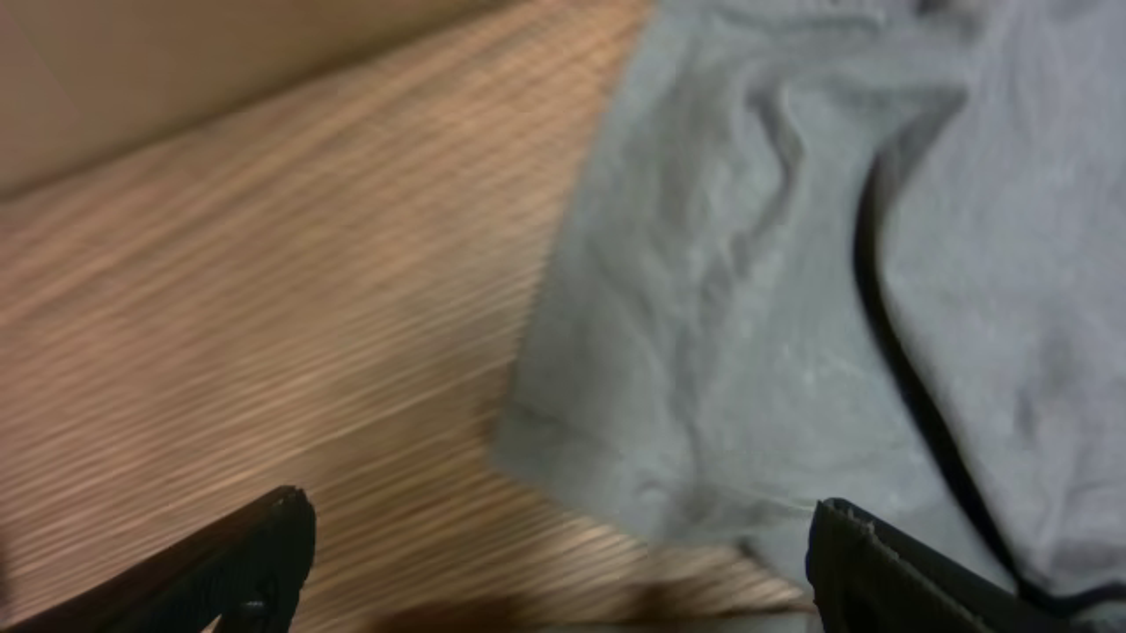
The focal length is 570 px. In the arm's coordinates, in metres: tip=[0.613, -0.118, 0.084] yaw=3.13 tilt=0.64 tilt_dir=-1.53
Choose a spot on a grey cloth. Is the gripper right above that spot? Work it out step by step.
Grey cloth: at (706, 412)
Where the gripper would land: (571, 476)
Error right in the picture ≈ 0.043 m
Error up in the picture ≈ 0.020 m
Picture right, in the arm's axes = (cos(yaw), sin(yaw)) = (cos(3.13), sin(3.13)) = (-1.000, 0.012)
Picture up, in the arm's axes = (-sin(yaw), cos(yaw)) = (-0.012, -1.000)
Move = error right × picture right + error up × picture up = 0.043 × (-1.000, 0.012) + 0.020 × (-0.012, -1.000) = (-0.043, -0.019) m
Target = tip + move = (0.613, -0.118) + (-0.043, -0.019) = (0.570, -0.137) m
Length of the move = √((-0.043)² + (-0.019)²) = 0.047 m
Lined up (within 0.02 m)? 0.047 ≥ 0.02, so no
